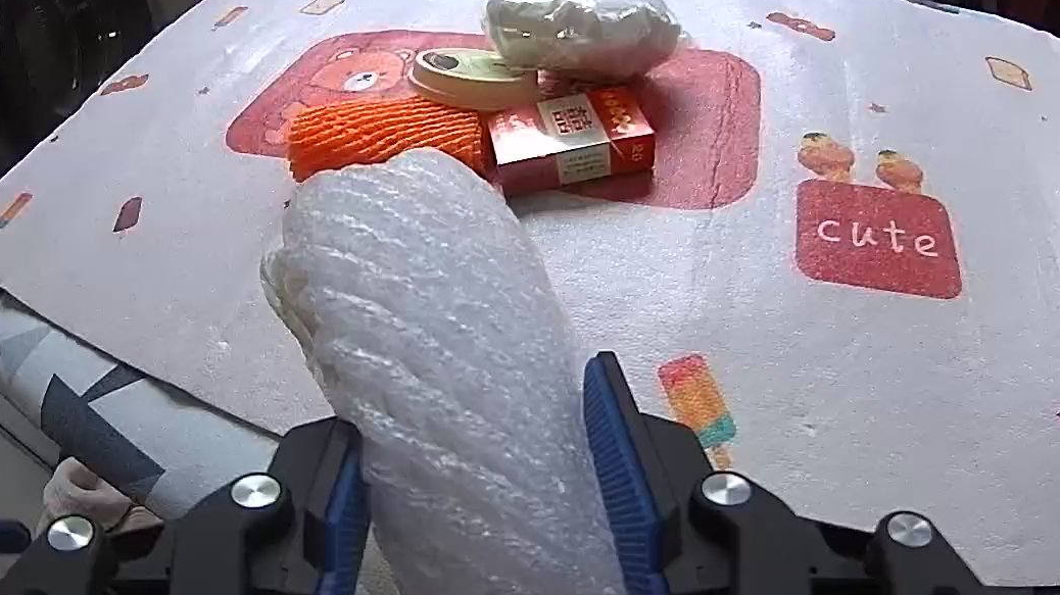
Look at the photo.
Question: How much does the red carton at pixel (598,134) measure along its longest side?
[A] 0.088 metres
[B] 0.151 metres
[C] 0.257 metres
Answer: A

